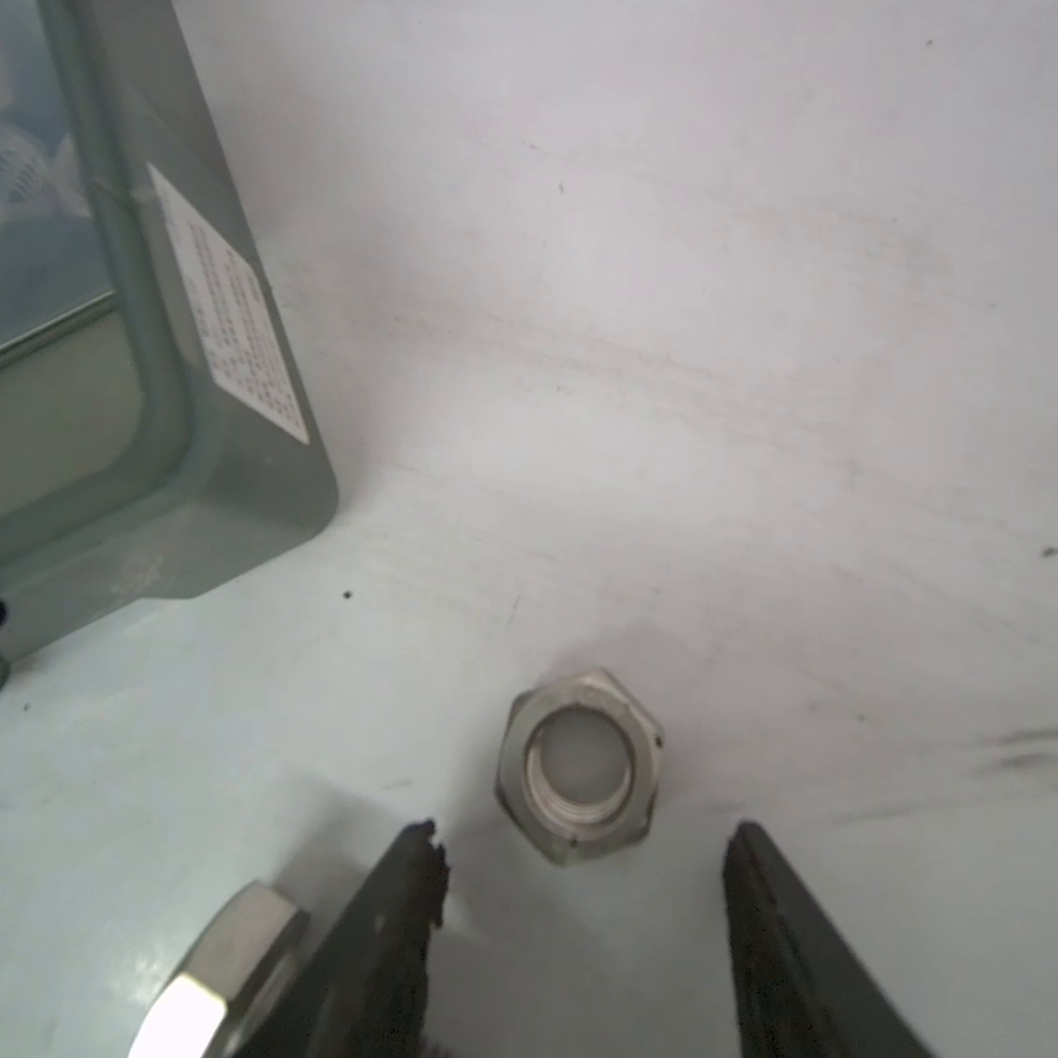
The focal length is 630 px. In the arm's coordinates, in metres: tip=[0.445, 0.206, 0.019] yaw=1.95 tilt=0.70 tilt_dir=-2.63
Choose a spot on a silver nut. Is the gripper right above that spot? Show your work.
Silver nut: at (581, 768)
Spot straight below the gripper: (566, 858)
Error right in the picture ≈ 0.001 m
Error up in the picture ≈ 0.011 m
Picture right, in the arm's axes = (cos(yaw), sin(yaw)) = (cos(1.95), sin(1.95)) = (-0.370, 0.929)
Picture up, in the arm's axes = (-sin(yaw), cos(yaw)) = (-0.929, -0.370)
Move = error right × picture right + error up × picture up = 0.001 × (-0.370, 0.929) + 0.011 × (-0.929, -0.370) = (-0.011, -0.003) m
New position = tip + move = (0.445, 0.206) + (-0.011, -0.003) = (0.434, 0.203) m
Distance to move = √((-0.011)² + (-0.003)²) = 0.011 m
Lined up (within 0.02 m)? 0.011 < 0.02, so yes
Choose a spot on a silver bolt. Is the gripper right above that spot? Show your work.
Silver bolt: at (218, 982)
Spot straight below the gripper: (566, 858)
Error right in the picture ≈ -0.044 m
Error up in the picture ≈ -0.011 m
Picture right, in the arm's axes = (cos(yaw), sin(yaw)) = (cos(1.95), sin(1.95)) = (-0.370, 0.929)
Picture up, in the arm's axes = (-sin(yaw), cos(yaw)) = (-0.929, -0.370)
Move = error right × picture right + error up × picture up = -0.044 × (-0.370, 0.929) + (-0.011) × (-0.929, -0.370) = (0.026, -0.037) m
New position = tip + move = (0.445, 0.206) + (0.026, -0.037) = (0.471, 0.169) m
Distance to move = √(0.026² + (-0.037)²) = 0.045 m
Lined up (within 0.02 m)? 0.045 ≥ 0.02, so no
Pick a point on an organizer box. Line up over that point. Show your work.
Organizer box: at (227, 498)
Spot straight below the gripper: (566, 858)
Error right in the picture ≈ -0.042 m
Error up in the picture ≈ 0.047 m
Picture right, in the arm's axes = (cos(yaw), sin(yaw)) = (cos(1.95), sin(1.95)) = (-0.370, 0.929)
Picture up, in the arm's axes = (-sin(yaw), cos(yaw)) = (-0.929, -0.370)
Move = error right × picture right + error up × picture up = -0.042 × (-0.370, 0.929) + 0.047 × (-0.929, -0.370) = (-0.028, -0.056) m
New position = tip + move = (0.445, 0.206) + (-0.028, -0.056) = (0.417, 0.150) m
Distance to move = √((-0.028)² + (-0.056)²) = 0.063 m
Lined up before moving (within 0.02 m)? 0.063 ≥ 0.02, so no
